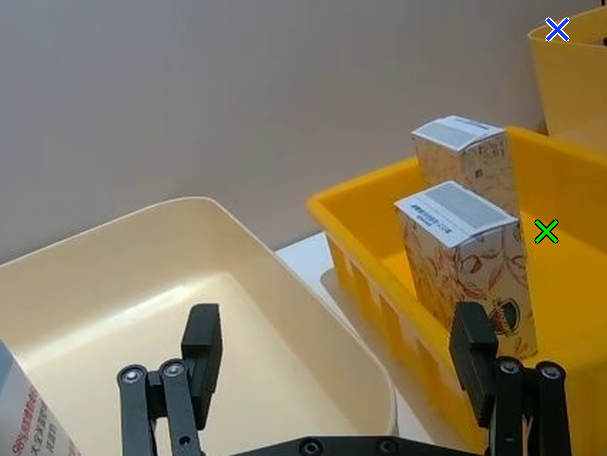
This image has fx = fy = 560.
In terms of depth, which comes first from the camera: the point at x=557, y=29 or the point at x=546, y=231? Pretty sure it's the point at x=546, y=231.
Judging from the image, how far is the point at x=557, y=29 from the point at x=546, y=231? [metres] I get 0.219 m.
